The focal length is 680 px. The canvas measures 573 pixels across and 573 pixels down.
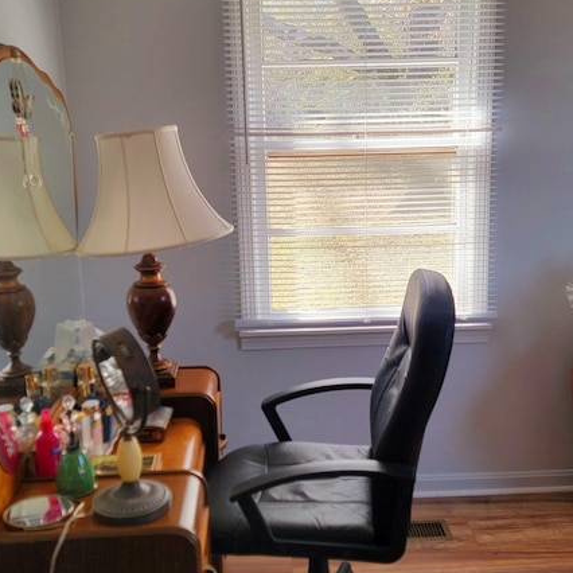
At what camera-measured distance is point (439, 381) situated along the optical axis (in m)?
1.51

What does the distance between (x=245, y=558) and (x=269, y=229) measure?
1.10 meters

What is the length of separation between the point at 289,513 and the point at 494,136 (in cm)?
147

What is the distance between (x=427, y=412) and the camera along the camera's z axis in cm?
153

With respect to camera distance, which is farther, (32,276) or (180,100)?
(180,100)

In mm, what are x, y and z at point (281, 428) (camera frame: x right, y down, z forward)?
(-13, 414, 2000)

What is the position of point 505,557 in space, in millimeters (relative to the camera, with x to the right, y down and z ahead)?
(716, 885, 2220)

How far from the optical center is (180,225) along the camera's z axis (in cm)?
167

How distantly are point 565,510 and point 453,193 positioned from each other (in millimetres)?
1240

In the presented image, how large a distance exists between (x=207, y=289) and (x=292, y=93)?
750mm

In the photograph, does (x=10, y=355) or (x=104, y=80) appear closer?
(x=10, y=355)

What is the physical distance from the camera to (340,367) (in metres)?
2.50

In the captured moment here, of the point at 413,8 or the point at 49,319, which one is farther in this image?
the point at 413,8

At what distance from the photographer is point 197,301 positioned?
244cm

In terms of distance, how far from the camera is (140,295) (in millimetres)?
1816

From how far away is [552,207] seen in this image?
2.40 metres

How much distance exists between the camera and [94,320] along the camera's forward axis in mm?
2435

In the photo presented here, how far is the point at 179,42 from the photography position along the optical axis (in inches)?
89.2

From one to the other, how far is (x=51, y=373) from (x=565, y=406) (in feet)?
6.13

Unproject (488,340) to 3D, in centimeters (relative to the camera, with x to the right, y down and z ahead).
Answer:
(75, 20, 249)

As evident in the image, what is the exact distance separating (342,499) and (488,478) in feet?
3.68
